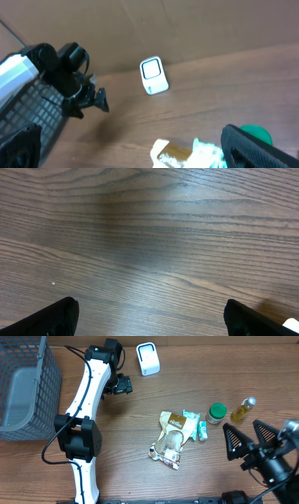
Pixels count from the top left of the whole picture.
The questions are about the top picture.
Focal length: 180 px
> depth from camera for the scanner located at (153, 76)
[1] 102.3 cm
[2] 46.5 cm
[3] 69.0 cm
3
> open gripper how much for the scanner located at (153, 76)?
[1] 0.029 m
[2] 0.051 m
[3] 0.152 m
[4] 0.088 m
4
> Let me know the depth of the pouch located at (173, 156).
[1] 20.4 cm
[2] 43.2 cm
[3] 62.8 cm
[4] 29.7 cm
2
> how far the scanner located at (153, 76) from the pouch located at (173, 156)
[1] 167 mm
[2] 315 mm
2
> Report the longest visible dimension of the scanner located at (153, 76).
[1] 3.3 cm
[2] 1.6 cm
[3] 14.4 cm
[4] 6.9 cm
3
